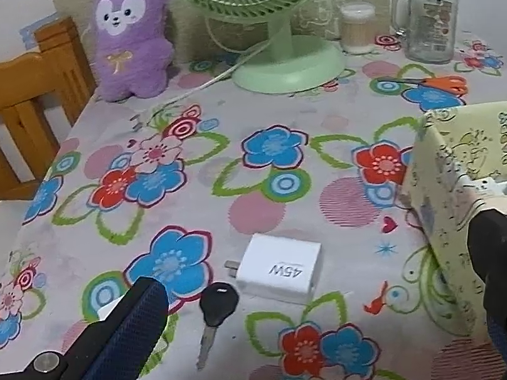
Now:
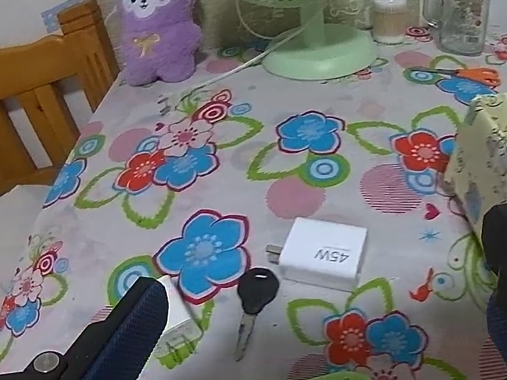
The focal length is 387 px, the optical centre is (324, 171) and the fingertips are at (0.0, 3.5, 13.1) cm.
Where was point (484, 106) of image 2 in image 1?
[435, 122]
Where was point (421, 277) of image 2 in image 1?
[376, 290]
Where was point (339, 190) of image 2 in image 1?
[299, 205]
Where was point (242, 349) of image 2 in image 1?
[203, 360]
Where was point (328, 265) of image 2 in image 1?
[282, 280]
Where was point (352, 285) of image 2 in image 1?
[306, 298]
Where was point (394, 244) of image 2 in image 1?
[350, 258]
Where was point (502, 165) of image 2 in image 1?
[449, 182]
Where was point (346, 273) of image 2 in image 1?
[298, 287]
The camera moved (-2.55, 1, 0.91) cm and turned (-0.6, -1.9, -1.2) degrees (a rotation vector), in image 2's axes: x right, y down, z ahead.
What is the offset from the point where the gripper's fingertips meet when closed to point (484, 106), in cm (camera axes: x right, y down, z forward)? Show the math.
Match in image 1: (435, 122)
Lens distortion: too large to triangulate
Depth by eye ≈ 27.1 cm
Right of the camera ≈ 12.0 cm
Down from the camera ≈ -4.8 cm
Offset = (right, down, depth) - fingertips = (12.0, -4.8, 27.1) - (0.0, 3.5, 13.1) = (12.0, -8.3, 14.0) cm
Between the fingers? no
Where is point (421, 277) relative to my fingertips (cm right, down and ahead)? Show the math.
Match in image 1: (376, 290)
Lens distortion: too large to triangulate
Depth by eye ≈ 27.3 cm
Right of the camera ≈ 7.2 cm
Down from the camera ≈ 7.9 cm
Offset = (right, down, depth) - fingertips = (7.2, 7.9, 27.3) - (0.0, 3.5, 13.1) = (7.2, 4.4, 14.2) cm
Between the fingers? no
